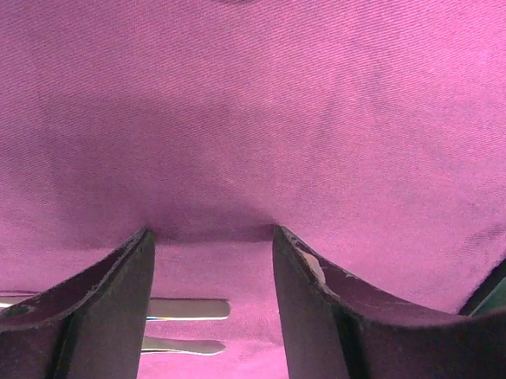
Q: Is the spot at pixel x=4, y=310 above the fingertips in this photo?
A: No
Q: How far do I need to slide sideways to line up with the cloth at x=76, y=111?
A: Left 4.0cm
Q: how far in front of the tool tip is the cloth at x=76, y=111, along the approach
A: About 0.8cm
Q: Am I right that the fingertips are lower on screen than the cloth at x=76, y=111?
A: Yes
